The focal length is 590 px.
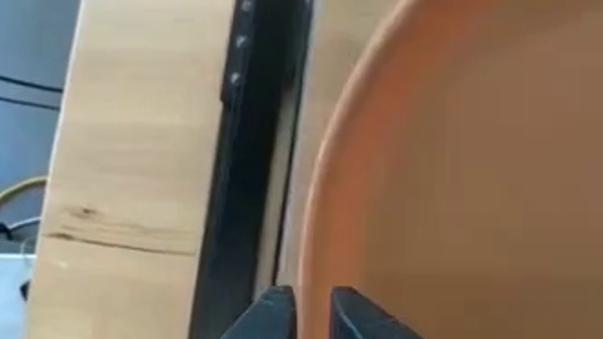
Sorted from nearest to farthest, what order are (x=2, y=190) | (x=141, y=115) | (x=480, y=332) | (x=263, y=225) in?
1. (x=480, y=332)
2. (x=263, y=225)
3. (x=141, y=115)
4. (x=2, y=190)

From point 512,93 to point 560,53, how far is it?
0.014m

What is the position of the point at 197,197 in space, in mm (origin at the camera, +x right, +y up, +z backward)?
(-58, -16, -322)

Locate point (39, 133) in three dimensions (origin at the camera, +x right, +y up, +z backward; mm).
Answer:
(-644, 87, -1415)

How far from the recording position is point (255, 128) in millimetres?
313

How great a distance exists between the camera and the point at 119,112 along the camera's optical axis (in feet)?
1.136

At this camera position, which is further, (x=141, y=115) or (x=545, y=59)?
(x=141, y=115)

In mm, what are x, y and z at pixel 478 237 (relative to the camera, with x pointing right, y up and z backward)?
(41, -16, -140)

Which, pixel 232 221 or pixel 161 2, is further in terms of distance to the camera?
pixel 161 2

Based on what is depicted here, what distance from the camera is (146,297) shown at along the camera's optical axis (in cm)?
31.8

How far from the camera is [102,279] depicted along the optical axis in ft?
1.076

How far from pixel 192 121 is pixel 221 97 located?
0.077ft

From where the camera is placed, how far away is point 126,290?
1.057 feet

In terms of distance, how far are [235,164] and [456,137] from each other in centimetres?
18.4

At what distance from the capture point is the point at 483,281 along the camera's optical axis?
0.139 meters

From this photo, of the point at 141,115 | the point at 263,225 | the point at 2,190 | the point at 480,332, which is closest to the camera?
the point at 480,332

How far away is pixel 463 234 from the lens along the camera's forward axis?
0.141 meters

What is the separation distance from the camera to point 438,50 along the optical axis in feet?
0.467

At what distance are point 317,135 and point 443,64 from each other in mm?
37

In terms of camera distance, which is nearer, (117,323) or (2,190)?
(117,323)

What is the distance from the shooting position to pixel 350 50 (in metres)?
0.163

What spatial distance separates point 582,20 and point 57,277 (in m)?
0.300

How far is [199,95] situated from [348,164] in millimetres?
211
